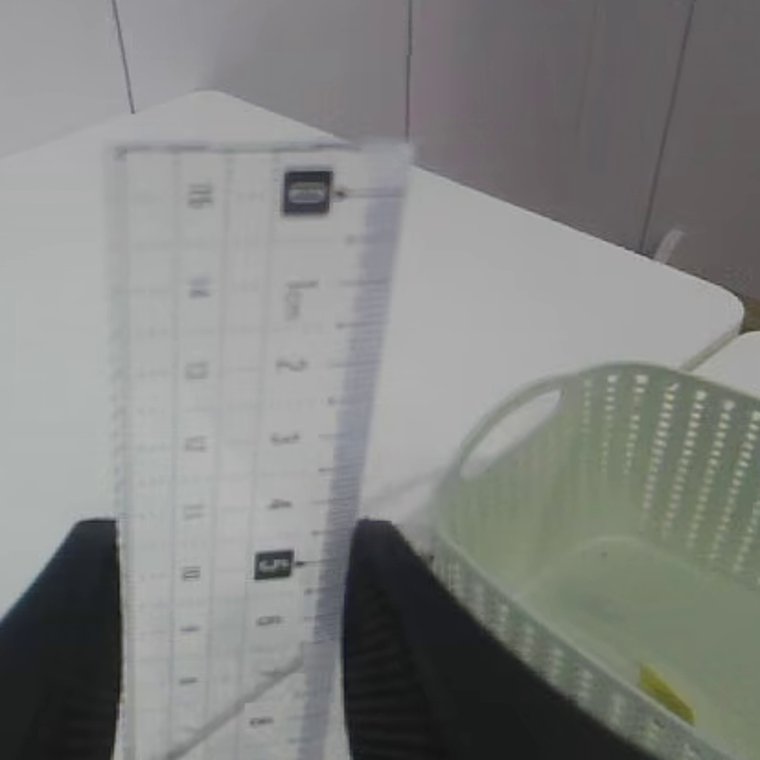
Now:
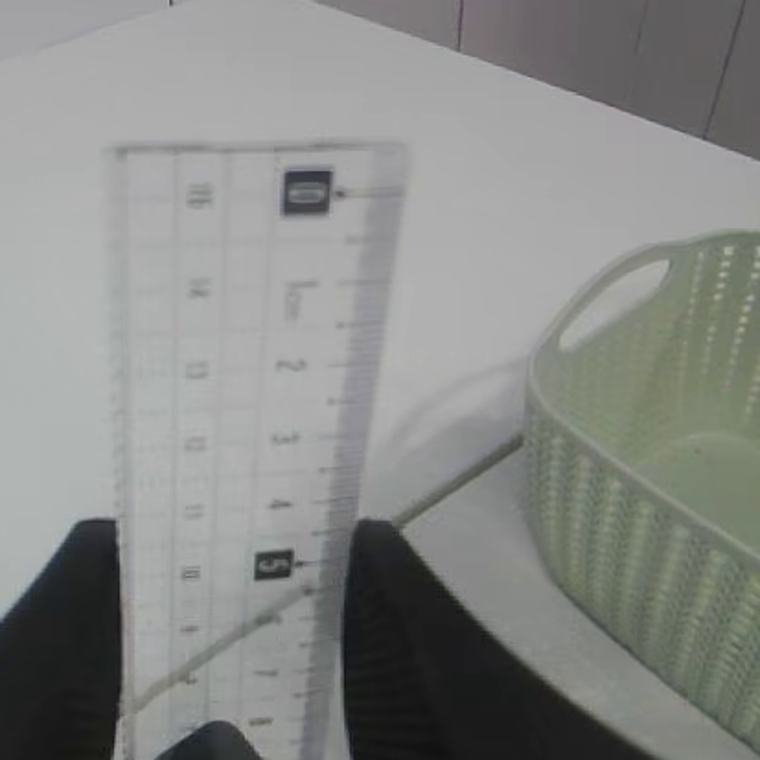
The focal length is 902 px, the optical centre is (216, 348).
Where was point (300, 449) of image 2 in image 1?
moved
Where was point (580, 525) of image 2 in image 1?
hidden
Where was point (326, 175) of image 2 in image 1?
moved
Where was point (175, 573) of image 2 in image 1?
moved
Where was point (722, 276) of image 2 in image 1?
[609, 400]
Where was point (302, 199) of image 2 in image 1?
moved
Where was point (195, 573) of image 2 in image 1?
moved
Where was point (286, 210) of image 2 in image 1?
moved
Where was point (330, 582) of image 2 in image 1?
moved
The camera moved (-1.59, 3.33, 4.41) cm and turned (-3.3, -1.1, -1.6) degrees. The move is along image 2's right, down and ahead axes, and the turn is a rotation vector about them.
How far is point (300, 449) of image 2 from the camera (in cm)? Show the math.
Match in image 1: it moved, so can't triangulate
Depth: about 11.5 cm
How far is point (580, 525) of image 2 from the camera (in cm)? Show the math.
Match in image 1: hidden, so can't triangulate
Depth: about 29.3 cm
